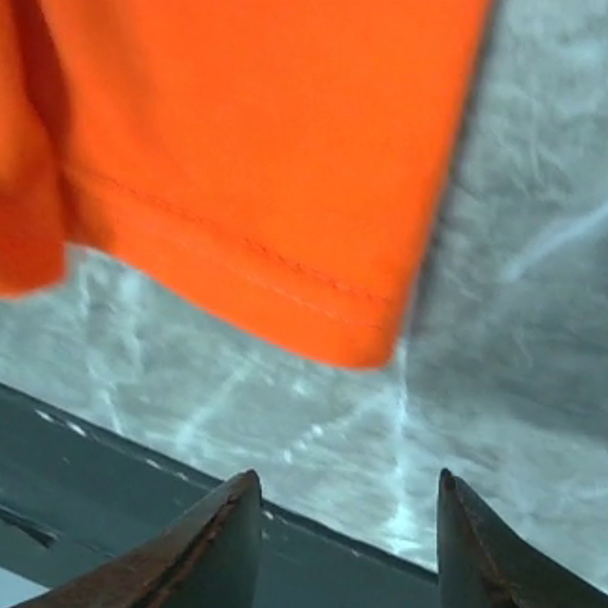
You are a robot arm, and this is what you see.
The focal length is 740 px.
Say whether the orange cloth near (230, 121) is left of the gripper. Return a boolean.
True
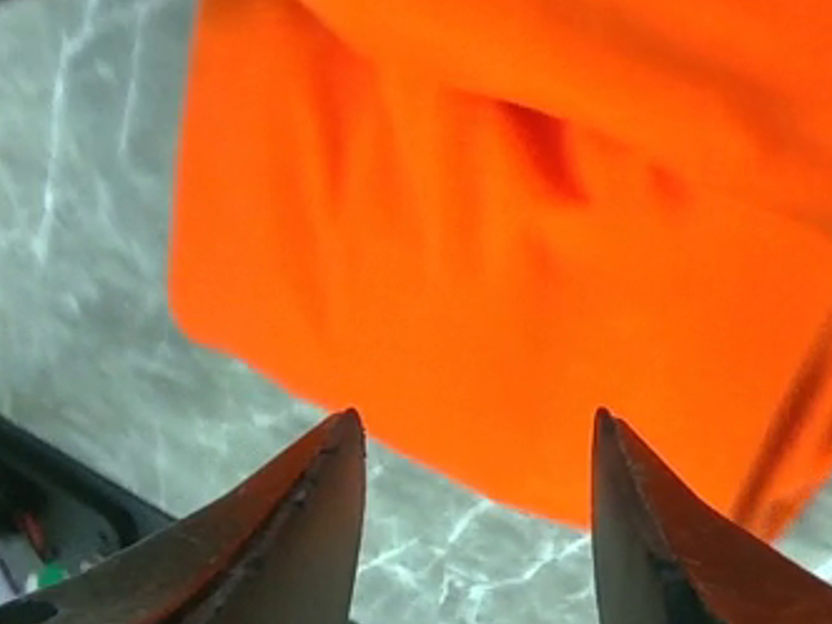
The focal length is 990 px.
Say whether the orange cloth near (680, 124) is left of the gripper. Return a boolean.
False
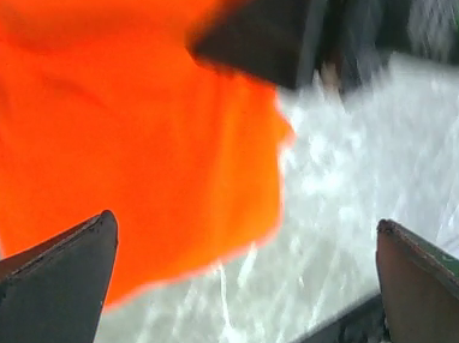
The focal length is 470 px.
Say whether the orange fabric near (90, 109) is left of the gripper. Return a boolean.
True
